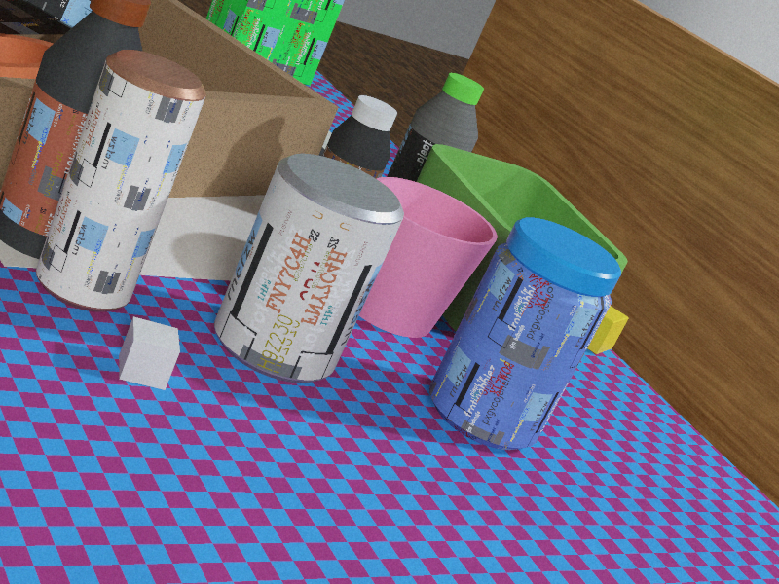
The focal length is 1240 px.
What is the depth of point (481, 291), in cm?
70.7
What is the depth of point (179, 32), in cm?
101.2
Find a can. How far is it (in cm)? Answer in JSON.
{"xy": [119, 180], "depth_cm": 63.3}
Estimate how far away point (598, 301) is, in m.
0.689
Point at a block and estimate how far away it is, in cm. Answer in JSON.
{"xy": [149, 353], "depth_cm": 61.8}
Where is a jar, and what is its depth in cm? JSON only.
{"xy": [524, 334], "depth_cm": 68.5}
